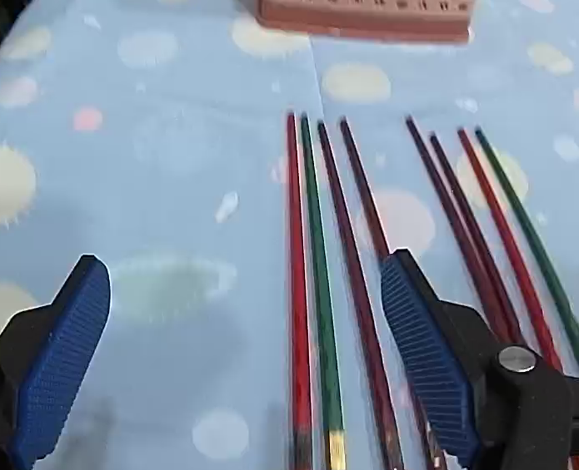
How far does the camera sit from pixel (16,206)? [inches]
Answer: 10.4
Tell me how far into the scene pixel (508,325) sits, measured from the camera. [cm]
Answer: 25.7
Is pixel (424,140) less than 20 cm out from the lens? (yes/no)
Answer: no
